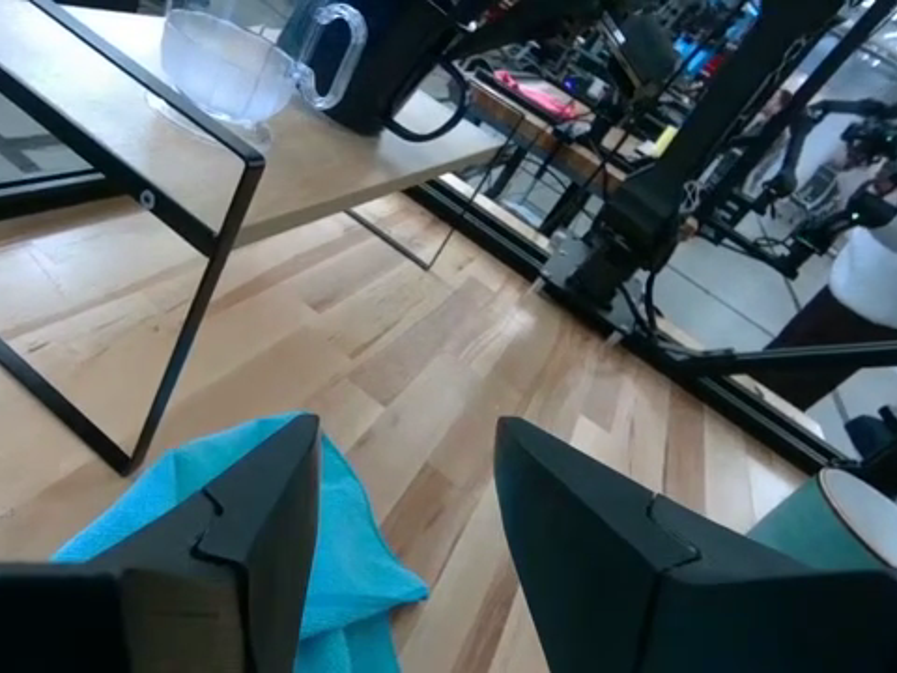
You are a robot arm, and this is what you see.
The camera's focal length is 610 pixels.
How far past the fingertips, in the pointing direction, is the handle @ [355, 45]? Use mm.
203
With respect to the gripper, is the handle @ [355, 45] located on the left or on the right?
left
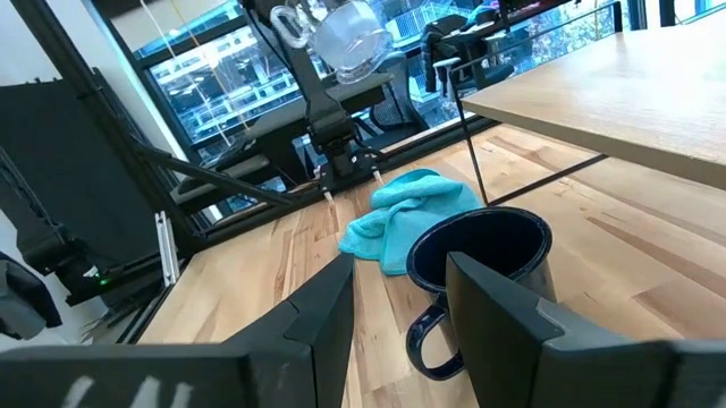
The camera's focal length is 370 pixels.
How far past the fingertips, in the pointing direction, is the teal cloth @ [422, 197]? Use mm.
403
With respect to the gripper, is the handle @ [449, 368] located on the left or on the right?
right
